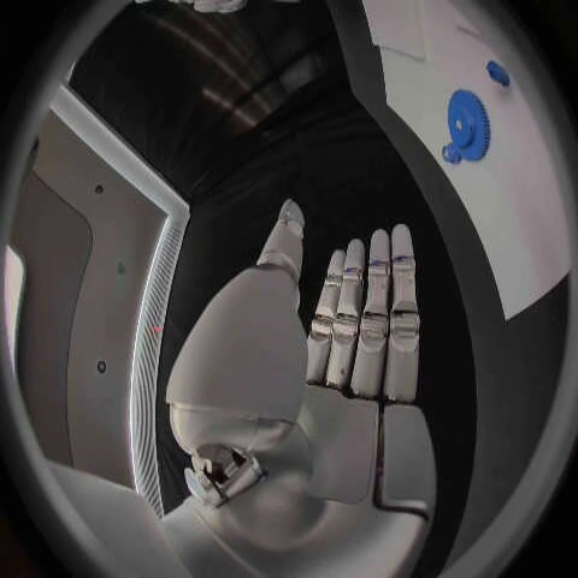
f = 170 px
1. Camera distance of pixel [234, 206] (mm)? Roughly is fine. Leave out the unit.
1111
2. How far into the scene is pixel [188, 178], counting from the camera (mm)? Roughly is fine. Leave out the unit.
1271
3. Between pixel [167, 133] and pixel [188, 178], what's the distance (mm)? Roughly is fine. Leave out the unit.
453
4. Estimate depth: pixel [307, 198]. Give it in mm. Roughly is fine. Leave out the unit.
816
